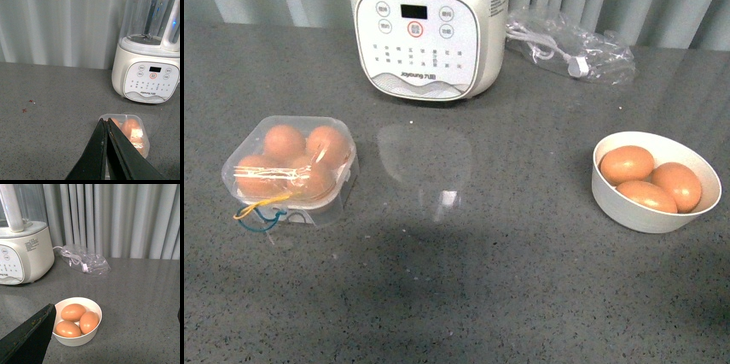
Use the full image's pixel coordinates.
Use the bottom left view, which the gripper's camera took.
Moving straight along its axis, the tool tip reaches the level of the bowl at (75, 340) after 113 millimeters.
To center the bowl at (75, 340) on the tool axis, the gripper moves 59 millimeters to the left and 187 millimeters down.
